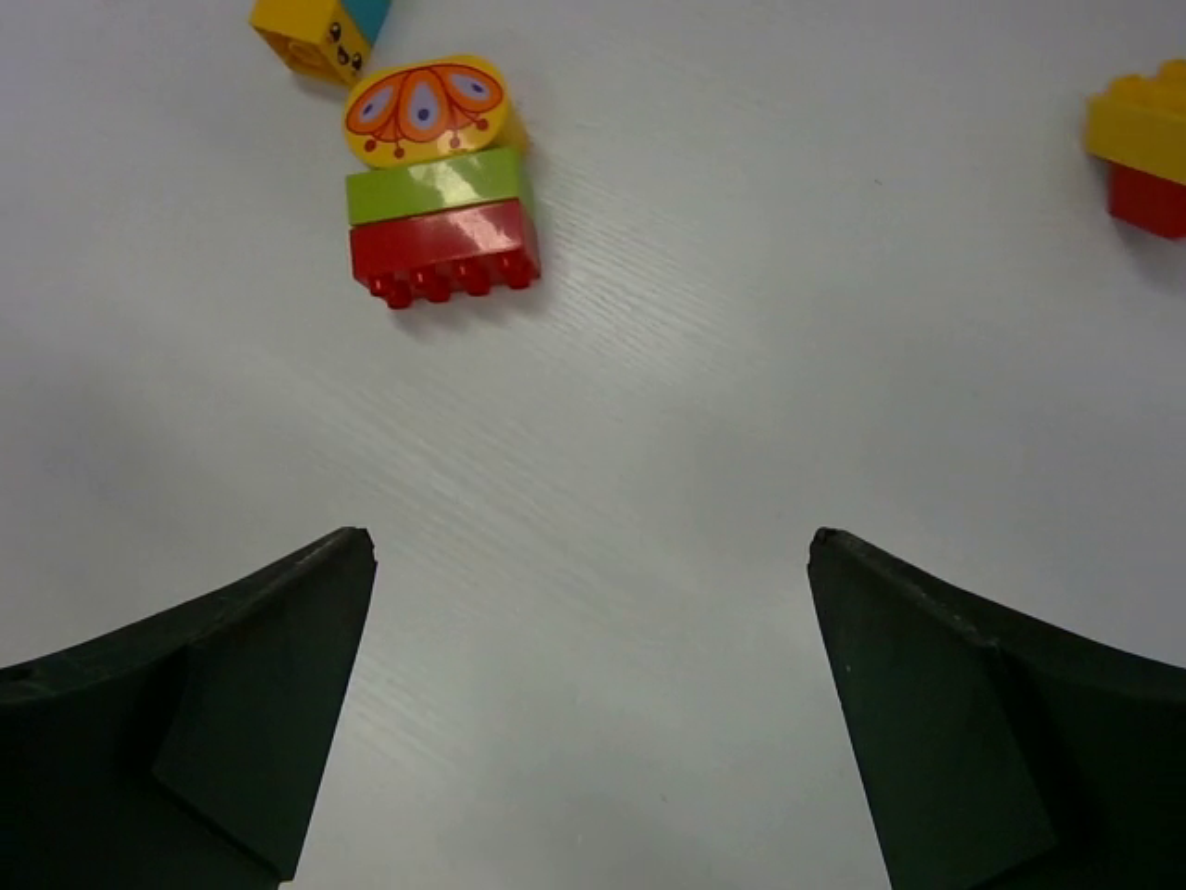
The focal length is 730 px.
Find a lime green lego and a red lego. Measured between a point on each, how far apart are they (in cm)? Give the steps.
Lime green lego: pixel (464, 180), depth ≈ 25.7 cm
Red lego: pixel (471, 249), depth ≈ 25.5 cm
Gap across the image ≈ 2.5 cm
Depth gap = 25.7 - 25.5 = 0.2 cm
Total distance = √(gap across the image² + depth gap²) = √(2.5² + 0.2²) = 2.5 cm
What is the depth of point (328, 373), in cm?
29.0
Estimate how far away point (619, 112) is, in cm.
28.4
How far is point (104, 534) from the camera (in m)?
0.30
